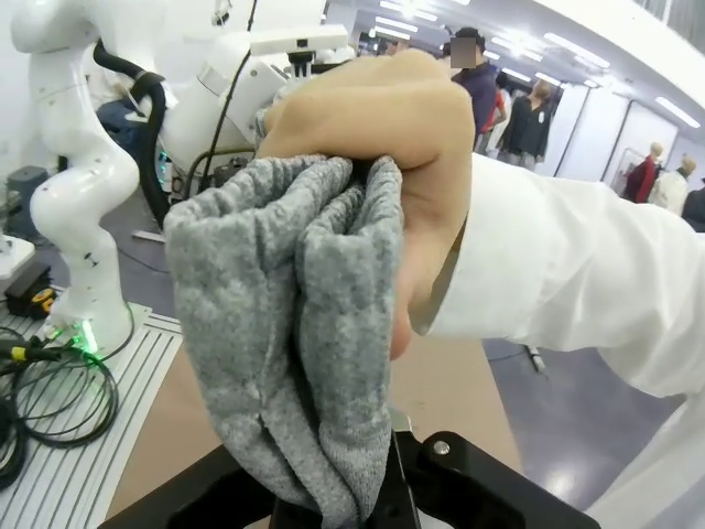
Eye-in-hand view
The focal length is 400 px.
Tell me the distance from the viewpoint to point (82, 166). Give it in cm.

About 57.2 centimetres from the camera.

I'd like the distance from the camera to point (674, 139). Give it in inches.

Point (674, 139) sits about 156.0 inches away.

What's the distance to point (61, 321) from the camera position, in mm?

About 676 millimetres.

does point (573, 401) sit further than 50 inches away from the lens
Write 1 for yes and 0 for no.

1

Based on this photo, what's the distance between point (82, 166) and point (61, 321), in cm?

Just about 33.3 centimetres.

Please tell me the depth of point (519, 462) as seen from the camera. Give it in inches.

It's roughly 22.6 inches from the lens.

